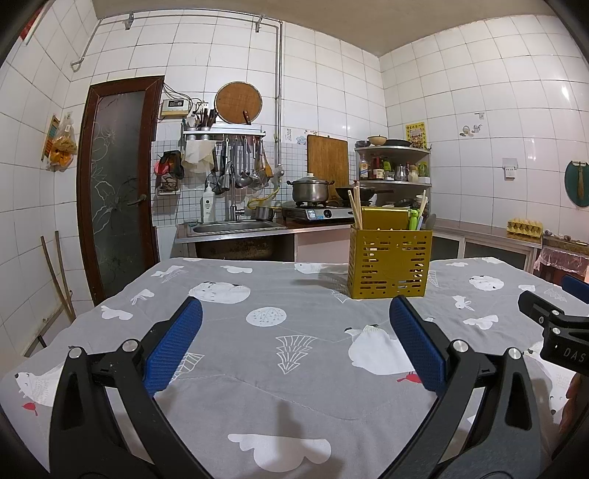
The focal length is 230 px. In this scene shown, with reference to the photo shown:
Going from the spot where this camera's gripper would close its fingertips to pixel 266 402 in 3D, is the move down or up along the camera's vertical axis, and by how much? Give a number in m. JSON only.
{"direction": "down", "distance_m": 0.122}

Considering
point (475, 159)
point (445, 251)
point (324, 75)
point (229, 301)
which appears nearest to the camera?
point (229, 301)

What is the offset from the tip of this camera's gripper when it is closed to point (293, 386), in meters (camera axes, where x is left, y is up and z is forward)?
(0.001, -0.119, 0.063)

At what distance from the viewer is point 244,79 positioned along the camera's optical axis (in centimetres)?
147.0

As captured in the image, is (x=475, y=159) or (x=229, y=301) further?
(x=475, y=159)

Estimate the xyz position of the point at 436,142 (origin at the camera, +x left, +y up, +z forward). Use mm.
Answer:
(-1351, 872, 1724)

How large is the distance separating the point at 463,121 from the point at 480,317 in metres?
2.003

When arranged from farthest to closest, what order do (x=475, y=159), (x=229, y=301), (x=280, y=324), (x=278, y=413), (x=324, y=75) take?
(x=324, y=75), (x=475, y=159), (x=229, y=301), (x=280, y=324), (x=278, y=413)

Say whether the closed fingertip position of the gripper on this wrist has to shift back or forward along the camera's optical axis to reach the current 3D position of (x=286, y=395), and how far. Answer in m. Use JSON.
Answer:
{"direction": "forward", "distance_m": 0.050}

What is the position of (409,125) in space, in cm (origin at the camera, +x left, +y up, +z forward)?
(-120.3, 114.1, 196.2)

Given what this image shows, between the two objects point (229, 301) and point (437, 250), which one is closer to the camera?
point (229, 301)

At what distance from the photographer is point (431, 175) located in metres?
1.847

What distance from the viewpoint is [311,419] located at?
150mm

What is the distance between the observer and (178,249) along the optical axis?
1.426 metres

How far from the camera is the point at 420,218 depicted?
1.397ft

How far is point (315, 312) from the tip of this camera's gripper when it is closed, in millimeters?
240

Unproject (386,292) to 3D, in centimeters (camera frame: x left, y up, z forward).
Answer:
(-17.3, -10.7, 39.2)

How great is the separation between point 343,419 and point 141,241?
65.02 inches

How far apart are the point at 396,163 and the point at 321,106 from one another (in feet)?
2.980

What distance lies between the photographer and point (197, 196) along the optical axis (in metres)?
1.482

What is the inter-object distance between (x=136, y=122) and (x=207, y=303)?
156.4cm

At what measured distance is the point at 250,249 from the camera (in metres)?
1.195

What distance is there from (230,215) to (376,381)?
1.498 m

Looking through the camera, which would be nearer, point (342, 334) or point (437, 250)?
point (342, 334)

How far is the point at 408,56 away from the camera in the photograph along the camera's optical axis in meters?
1.699

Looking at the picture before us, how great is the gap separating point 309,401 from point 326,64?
2.450 meters

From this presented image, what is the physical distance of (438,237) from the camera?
133.7cm
